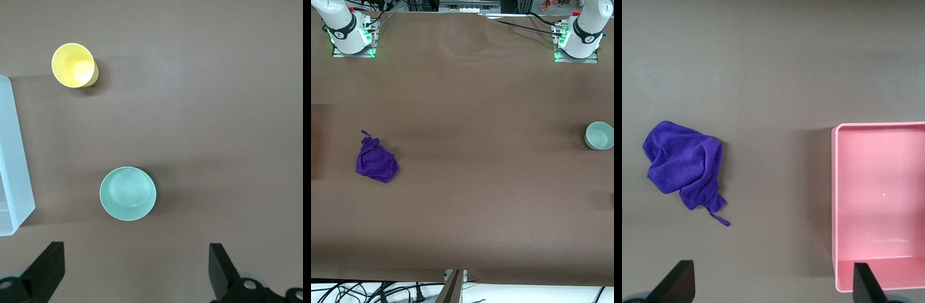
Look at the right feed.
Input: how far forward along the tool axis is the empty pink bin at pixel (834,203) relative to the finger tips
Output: 342mm
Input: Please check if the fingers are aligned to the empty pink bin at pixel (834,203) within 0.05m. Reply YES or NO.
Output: NO
